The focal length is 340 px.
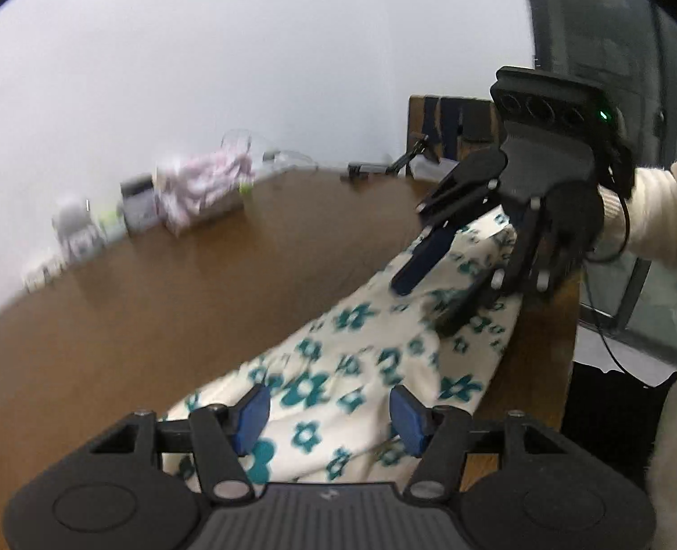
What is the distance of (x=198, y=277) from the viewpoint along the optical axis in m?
0.392

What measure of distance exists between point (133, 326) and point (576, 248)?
1.319 feet

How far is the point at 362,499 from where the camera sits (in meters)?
0.054

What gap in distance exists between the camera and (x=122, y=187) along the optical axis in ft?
1.927

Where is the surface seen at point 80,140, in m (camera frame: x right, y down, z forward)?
(-0.528, -0.302, 0.493)

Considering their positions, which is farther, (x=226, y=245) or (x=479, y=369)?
(x=226, y=245)

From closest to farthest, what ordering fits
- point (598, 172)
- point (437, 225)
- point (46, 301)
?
point (598, 172) < point (437, 225) < point (46, 301)

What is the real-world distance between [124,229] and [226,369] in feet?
1.719

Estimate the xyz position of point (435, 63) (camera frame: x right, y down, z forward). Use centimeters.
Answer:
(41.3, -92.6, 117.7)

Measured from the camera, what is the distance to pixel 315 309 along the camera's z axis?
31.5cm

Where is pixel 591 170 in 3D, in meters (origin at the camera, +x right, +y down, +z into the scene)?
(0.166, -0.075, 0.164)

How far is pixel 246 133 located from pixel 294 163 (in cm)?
16.0

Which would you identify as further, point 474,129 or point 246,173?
point 474,129

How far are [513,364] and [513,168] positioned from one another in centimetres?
15.3

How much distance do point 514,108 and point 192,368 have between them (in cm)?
32.6

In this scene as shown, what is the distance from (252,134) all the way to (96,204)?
456 millimetres

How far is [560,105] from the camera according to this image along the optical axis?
6.05 inches

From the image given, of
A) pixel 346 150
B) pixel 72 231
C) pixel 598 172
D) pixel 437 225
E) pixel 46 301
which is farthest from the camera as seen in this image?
pixel 346 150

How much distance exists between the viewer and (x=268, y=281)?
36.7cm

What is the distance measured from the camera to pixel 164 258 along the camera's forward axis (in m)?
0.456

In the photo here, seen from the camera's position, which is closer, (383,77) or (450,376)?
(450,376)

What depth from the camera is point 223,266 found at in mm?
411

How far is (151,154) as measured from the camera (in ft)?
2.104
